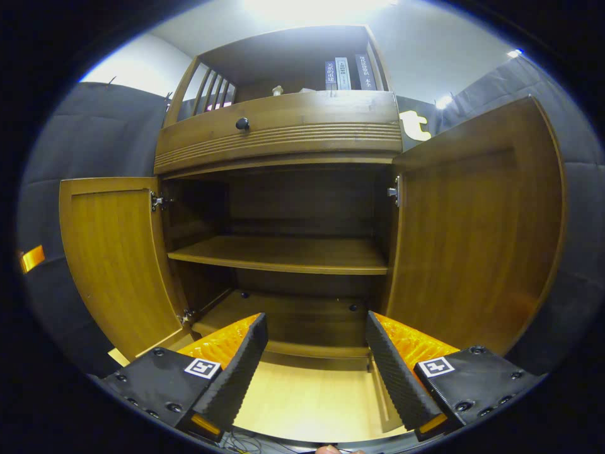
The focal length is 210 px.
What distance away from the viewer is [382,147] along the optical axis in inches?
11.87

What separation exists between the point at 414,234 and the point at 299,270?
23.0 cm

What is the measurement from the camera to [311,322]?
0.59 meters

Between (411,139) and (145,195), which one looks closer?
(145,195)

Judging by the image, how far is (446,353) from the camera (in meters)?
0.07

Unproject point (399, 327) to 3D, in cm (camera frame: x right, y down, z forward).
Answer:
(6.4, 7.7, 10.9)

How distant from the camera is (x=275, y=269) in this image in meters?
0.40

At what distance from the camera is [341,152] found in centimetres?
32.5

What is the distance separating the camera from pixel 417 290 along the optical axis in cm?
22.4

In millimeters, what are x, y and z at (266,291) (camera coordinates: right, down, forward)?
(-154, 308, 807)

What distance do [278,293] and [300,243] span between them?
34.4 centimetres

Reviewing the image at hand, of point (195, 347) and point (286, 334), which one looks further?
point (286, 334)

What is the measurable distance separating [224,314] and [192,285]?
0.541 ft

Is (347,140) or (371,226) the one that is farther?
(371,226)

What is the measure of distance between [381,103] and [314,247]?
421mm

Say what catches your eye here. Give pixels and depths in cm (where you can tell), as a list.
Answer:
- brown wooden shoe cabinet (276,135): 33.5 cm
- pale wood floor (309,403)
- dark knob (241,123): 32.2 cm

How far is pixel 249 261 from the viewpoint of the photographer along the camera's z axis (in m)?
0.42

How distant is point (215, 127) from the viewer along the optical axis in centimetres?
35.6
